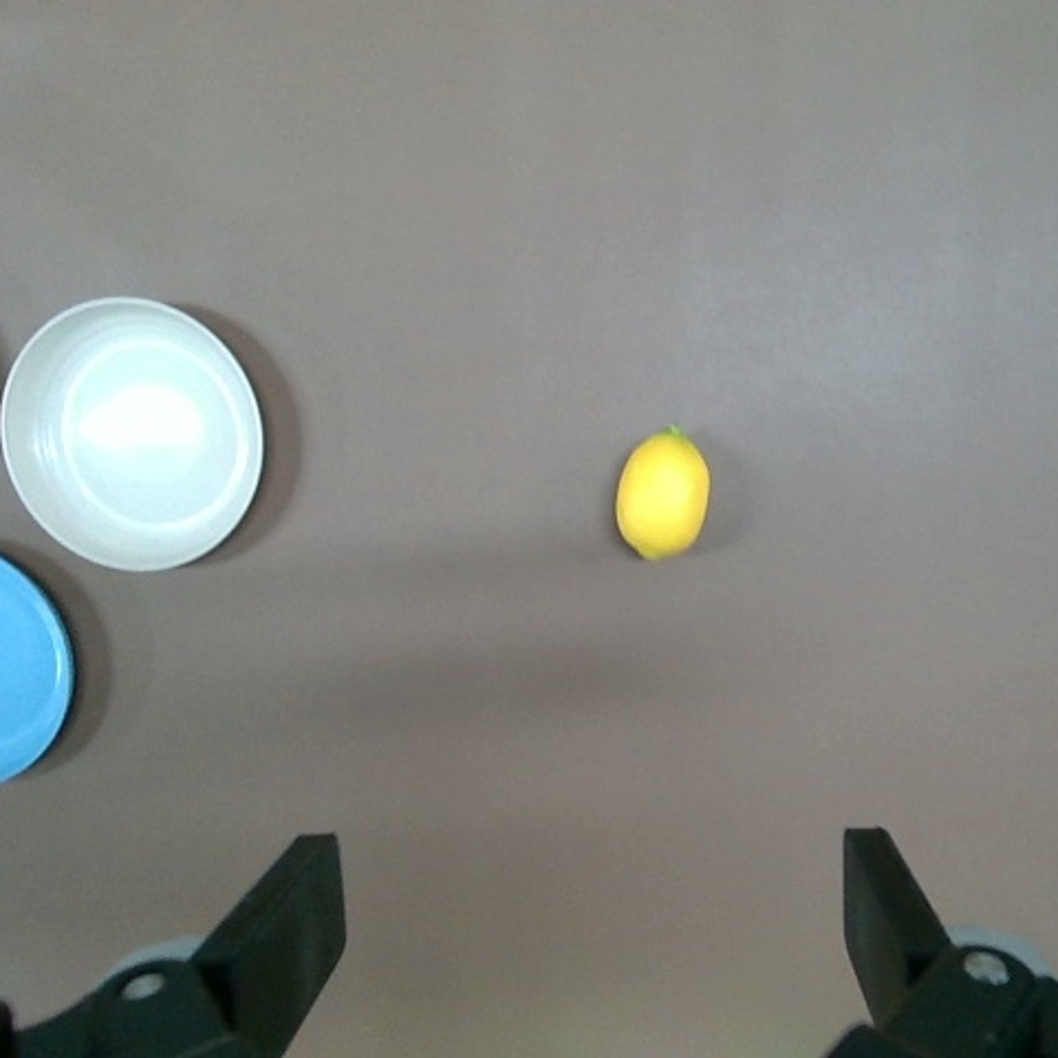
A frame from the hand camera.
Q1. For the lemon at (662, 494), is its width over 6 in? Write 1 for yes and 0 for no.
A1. 0

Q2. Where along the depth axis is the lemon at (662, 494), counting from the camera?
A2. The depth is 55.9 cm.

